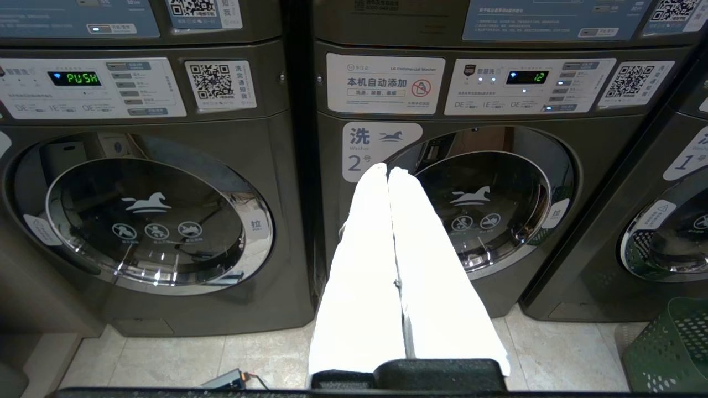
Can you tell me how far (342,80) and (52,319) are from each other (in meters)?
1.200

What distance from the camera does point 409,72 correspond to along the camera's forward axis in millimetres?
594

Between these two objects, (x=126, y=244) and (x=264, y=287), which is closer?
(x=126, y=244)

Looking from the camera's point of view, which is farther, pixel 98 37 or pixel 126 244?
pixel 126 244

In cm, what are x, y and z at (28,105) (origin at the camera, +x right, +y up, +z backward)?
(-52.9, 15.5, -58.6)

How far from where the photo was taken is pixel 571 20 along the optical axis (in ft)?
1.789

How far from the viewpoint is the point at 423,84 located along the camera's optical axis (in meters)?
0.610

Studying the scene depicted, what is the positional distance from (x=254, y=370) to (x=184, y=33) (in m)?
1.024

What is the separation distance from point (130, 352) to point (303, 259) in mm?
727

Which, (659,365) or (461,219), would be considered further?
(659,365)

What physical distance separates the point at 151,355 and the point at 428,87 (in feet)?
3.999

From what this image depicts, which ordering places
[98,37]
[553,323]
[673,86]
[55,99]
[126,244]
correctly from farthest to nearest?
1. [553,323]
2. [126,244]
3. [673,86]
4. [55,99]
5. [98,37]

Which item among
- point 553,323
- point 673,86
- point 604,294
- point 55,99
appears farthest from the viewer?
point 553,323

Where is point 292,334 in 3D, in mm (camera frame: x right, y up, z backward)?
(-215, -462, -1255)

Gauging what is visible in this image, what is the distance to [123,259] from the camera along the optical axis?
2.988ft

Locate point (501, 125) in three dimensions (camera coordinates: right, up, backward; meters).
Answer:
(0.279, 0.143, -0.683)

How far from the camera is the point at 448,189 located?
2.688ft

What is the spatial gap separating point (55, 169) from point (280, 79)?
1.583 ft

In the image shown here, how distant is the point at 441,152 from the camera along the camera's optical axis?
728mm

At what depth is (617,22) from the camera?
55.5cm

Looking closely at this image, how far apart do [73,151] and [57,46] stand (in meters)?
0.216

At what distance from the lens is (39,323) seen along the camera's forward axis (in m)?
1.140

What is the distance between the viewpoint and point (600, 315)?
4.078 ft
